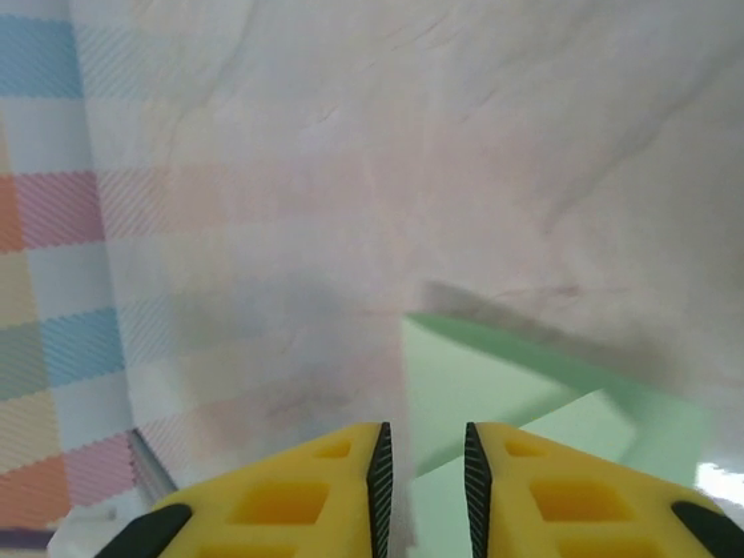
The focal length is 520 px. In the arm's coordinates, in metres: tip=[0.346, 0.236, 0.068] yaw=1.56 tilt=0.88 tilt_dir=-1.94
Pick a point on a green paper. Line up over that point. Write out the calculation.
Green paper: pixel (459, 385)
Spot straight below the gripper: (603, 361)
Offset right in the picture ~ -0.045 m
Offset up in the picture ~ -0.020 m
Picture right, in the arm's axes = (cos(yaw), sin(yaw)) = (cos(1.56), sin(1.56)) = (0.011, 1.000)
Picture up, in the arm's axes = (-sin(yaw), cos(yaw)) = (-1.000, 0.011)
Move = offset right * picture right + offset up * picture up = -0.045 * (0.011, 1.000) + (-0.020) * (-1.000, 0.011) = (0.020, -0.045) m
Target = tip + move = (0.346, 0.236) + (0.020, -0.045) = (0.366, 0.191) m
Distance to move = sqrt(0.020**2 + (-0.045)**2) = 0.049 m
Lined up before the move (within 0.02 m)? 0.049 >= 0.02, so no
